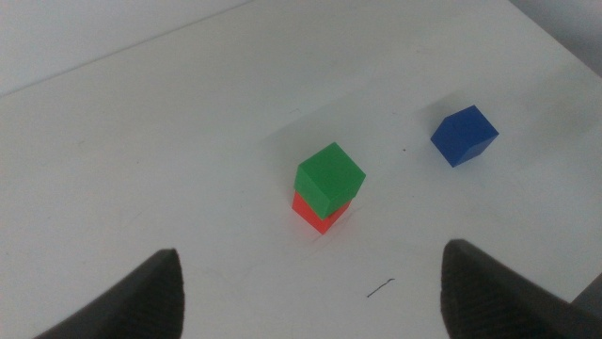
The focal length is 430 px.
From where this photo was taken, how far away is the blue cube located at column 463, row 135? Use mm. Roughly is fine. approximately 527 millimeters
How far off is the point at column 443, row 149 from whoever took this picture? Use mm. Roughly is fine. approximately 569 millimeters
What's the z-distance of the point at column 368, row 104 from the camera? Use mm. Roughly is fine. approximately 613 millimeters
